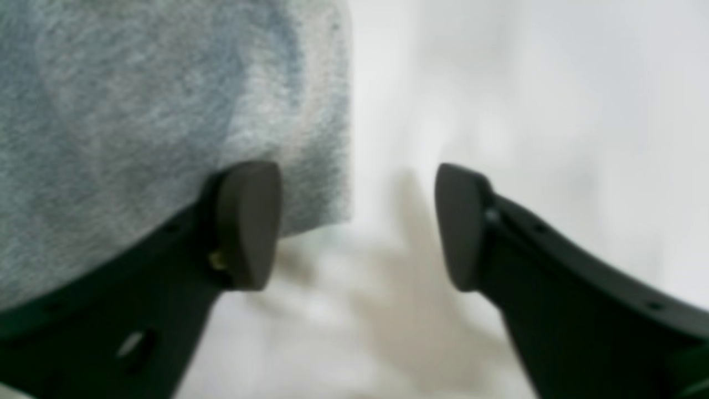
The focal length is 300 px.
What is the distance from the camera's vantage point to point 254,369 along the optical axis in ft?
0.433

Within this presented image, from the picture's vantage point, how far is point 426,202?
12.9 cm

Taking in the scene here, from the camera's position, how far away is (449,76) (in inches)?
5.00

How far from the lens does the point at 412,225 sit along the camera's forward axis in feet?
0.423

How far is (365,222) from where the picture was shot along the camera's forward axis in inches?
5.06

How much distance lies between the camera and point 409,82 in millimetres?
126
